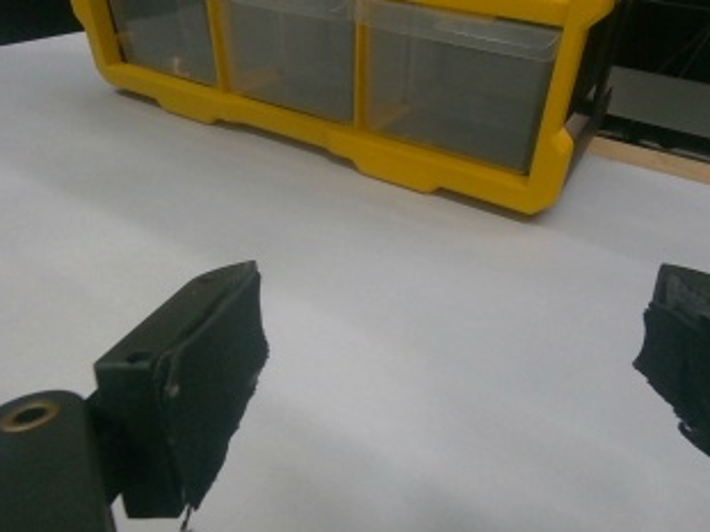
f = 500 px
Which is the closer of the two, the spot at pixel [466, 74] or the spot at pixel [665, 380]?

The spot at pixel [665, 380].

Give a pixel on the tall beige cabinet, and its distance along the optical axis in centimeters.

Can't see any tall beige cabinet.

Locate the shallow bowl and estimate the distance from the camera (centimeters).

Shallow bowl not found.

